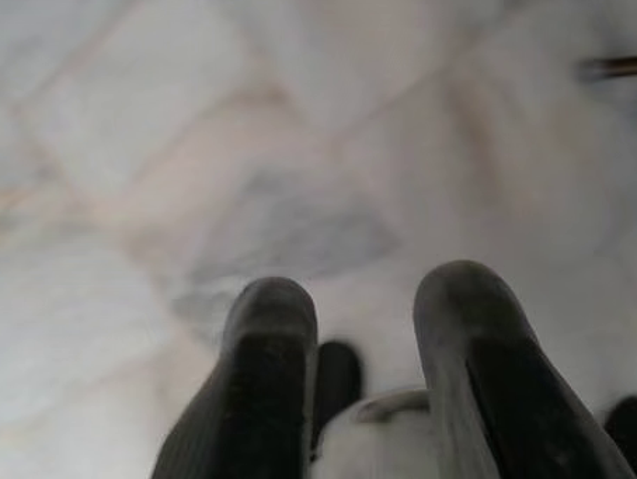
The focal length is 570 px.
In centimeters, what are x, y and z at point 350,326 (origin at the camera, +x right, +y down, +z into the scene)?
(3.6, 9.9, 64.1)

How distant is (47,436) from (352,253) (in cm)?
39.9

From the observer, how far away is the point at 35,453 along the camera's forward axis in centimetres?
62.5

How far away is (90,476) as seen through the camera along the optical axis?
623mm

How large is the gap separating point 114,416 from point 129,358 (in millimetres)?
66

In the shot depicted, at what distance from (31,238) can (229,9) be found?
346 mm

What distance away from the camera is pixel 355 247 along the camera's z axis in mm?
650

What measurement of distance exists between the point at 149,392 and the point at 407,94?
1.487 feet

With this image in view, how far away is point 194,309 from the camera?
64.2 cm

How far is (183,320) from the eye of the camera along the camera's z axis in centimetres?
64.1

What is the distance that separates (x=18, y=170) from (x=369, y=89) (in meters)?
0.412

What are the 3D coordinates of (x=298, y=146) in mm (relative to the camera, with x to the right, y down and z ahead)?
(-23, -105, 661)

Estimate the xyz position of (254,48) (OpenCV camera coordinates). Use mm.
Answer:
(-73, -219, 673)

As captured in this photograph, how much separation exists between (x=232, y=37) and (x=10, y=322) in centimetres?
41.0

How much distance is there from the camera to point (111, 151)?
66.0 centimetres

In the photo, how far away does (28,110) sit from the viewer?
26.22 inches

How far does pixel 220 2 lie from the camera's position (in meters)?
0.678

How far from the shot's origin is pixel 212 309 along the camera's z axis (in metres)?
0.642
